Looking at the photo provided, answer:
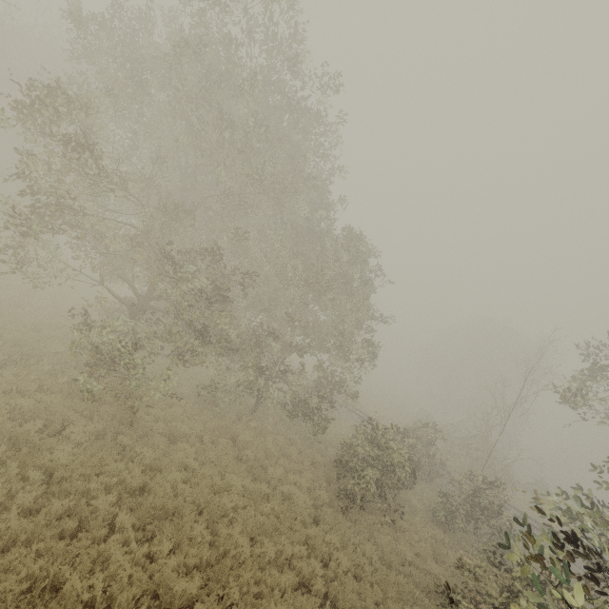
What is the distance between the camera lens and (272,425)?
1614 centimetres

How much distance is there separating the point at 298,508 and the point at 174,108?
14.8 meters

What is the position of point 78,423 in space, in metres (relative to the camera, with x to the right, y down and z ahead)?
(-7.20, 3.80, 9.70)

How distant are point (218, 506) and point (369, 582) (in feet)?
17.0

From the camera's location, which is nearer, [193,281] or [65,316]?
[193,281]

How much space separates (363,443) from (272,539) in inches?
225

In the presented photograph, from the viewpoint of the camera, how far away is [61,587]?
590 centimetres

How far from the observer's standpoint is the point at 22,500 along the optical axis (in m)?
6.95

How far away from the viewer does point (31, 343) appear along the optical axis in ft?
41.3

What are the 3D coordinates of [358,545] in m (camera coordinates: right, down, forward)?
(1.91, 8.57, 10.82)

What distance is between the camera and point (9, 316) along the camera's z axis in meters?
14.5

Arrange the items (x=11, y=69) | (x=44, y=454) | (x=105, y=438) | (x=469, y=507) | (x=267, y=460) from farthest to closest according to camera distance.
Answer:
(x=11, y=69) → (x=469, y=507) → (x=267, y=460) → (x=105, y=438) → (x=44, y=454)

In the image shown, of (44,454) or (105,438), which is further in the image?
(105,438)

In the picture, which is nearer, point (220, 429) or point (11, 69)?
point (220, 429)

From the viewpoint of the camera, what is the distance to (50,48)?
2289cm

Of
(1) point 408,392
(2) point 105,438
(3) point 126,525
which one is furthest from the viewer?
(1) point 408,392

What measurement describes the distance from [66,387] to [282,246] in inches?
388

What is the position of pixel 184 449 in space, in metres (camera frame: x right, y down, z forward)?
(-4.28, 5.16, 10.84)

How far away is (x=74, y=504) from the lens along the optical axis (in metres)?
7.42

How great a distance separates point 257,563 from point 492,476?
28031 mm

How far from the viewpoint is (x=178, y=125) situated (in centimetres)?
1087
